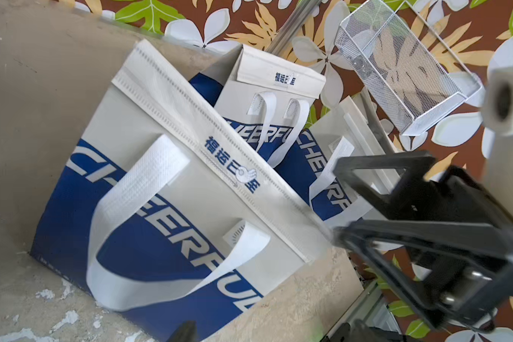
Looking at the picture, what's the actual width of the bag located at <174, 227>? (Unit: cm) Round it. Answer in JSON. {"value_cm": 19}
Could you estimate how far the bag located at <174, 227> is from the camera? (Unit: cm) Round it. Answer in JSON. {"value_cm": 20}
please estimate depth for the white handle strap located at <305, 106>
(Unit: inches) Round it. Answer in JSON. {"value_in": 16}
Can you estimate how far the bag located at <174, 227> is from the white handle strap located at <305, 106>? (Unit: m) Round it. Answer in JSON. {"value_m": 0.28}
